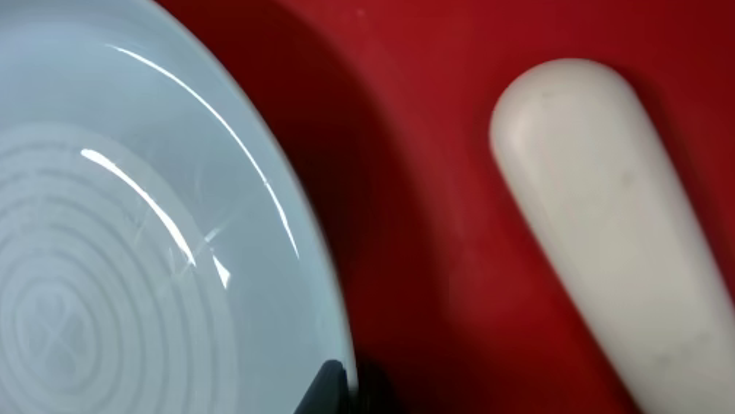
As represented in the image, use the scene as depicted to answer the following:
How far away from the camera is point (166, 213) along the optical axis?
0.365 feet

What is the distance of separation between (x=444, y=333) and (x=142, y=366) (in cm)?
7.8

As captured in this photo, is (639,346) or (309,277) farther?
(309,277)

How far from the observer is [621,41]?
0.077 metres

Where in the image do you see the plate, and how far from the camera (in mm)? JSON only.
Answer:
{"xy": [80, 268], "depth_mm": 122}

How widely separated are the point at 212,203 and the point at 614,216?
81mm

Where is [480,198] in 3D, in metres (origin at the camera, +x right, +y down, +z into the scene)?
(0.021, -0.001, 0.089)

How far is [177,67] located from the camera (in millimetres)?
108

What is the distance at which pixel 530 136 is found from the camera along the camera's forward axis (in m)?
0.077

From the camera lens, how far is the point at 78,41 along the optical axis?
0.116 meters

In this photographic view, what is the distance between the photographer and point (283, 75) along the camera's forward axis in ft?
0.339

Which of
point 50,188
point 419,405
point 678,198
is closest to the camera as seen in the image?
point 678,198

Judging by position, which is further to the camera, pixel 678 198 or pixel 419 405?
pixel 419 405

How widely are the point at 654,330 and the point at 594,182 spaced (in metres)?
0.025

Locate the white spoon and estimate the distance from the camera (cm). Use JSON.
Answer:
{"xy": [619, 268], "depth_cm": 7.6}

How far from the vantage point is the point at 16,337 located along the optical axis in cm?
13.3

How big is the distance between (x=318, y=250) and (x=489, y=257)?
35mm

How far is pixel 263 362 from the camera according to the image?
0.107 metres

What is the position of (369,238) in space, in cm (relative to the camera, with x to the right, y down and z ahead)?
(0.0, 0.7, 9.9)
